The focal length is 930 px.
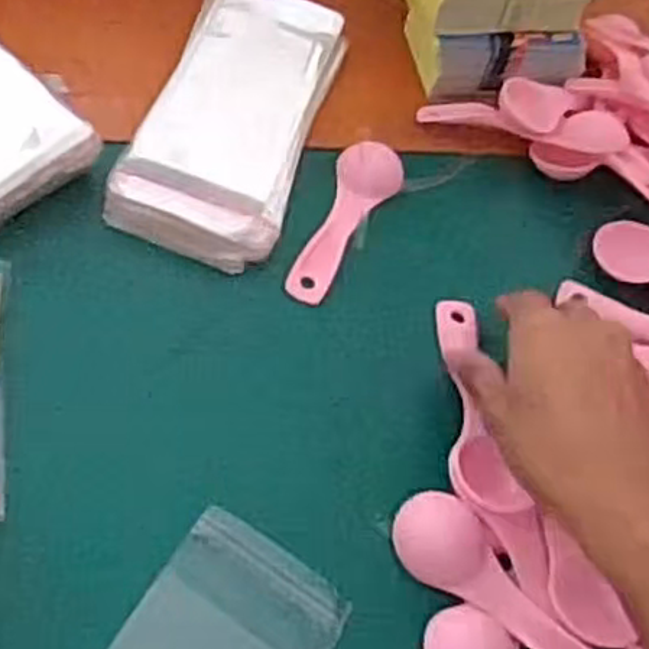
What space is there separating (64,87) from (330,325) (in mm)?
201

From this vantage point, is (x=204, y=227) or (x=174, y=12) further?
(x=174, y=12)

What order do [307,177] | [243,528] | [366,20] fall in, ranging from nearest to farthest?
[243,528] < [307,177] < [366,20]

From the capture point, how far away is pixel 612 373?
38.4cm

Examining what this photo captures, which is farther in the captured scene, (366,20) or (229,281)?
(366,20)

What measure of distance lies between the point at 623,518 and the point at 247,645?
14.6cm

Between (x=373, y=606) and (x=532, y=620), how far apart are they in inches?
2.41

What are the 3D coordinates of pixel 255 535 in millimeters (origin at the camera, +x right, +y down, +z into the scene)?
(-30, 86, 404)

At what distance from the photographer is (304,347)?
46.6 cm

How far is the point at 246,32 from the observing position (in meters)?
0.528

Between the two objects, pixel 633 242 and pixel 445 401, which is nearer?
pixel 445 401

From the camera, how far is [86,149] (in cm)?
45.0

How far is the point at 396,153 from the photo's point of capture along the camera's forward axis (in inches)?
20.65

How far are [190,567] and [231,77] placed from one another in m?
0.264

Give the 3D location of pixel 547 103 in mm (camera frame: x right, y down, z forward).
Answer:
(124, -126, 541)

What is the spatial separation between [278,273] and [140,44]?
0.176 metres

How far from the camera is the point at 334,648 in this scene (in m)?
0.389

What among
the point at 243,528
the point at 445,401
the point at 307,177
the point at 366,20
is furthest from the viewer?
the point at 366,20

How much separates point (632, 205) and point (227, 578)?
30.8 cm

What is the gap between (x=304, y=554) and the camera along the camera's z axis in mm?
405

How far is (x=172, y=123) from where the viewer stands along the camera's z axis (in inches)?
19.08

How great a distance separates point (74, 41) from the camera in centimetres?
52.6

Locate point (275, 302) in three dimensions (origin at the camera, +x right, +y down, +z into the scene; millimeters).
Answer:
(-25, -12, 471)
